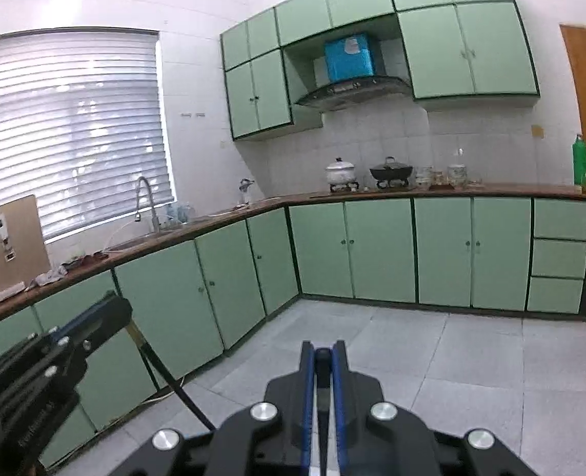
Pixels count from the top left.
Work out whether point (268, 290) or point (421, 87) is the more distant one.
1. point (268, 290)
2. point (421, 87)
1. point (268, 290)
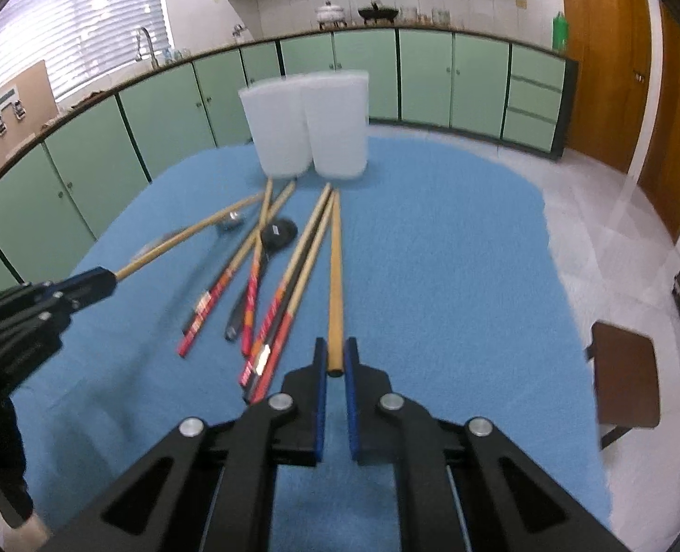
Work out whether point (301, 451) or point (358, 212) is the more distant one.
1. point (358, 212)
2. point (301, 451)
1. point (358, 212)
